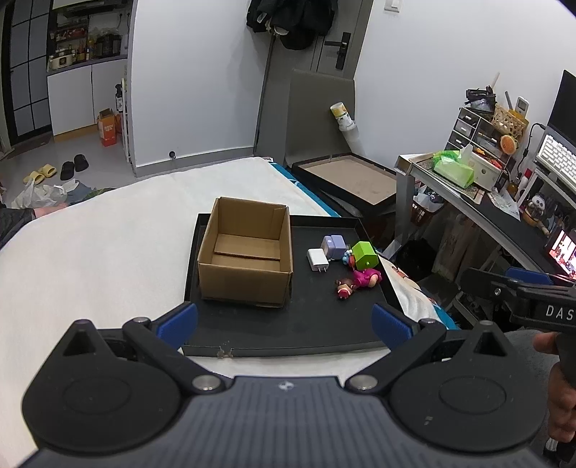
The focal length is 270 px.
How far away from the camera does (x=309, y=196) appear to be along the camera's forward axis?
720mm

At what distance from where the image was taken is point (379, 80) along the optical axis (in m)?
0.913

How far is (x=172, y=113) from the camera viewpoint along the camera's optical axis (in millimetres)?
1345

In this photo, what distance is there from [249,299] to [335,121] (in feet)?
2.887

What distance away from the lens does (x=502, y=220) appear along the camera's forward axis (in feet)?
1.399

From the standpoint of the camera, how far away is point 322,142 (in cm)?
101.6

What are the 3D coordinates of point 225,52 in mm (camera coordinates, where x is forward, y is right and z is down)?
(1251, -345, -1090)

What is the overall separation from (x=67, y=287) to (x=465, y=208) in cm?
80.6

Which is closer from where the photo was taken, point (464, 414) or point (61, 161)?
point (464, 414)

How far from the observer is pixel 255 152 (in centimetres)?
185.1

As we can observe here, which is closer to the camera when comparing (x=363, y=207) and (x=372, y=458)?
(x=372, y=458)

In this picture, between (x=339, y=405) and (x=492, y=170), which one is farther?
(x=492, y=170)

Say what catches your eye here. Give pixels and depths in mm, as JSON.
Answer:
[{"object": "black tray", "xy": [288, 335], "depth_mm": 409}, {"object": "white charger", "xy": [318, 260], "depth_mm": 522}, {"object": "cardboard box", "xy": [245, 259], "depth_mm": 505}]

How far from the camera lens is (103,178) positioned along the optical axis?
136.6cm

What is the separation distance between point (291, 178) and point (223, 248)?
0.386 metres

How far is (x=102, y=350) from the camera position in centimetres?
6.2

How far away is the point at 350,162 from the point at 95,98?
7.423 ft

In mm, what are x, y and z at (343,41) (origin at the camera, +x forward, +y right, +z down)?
(962, 269, -907)
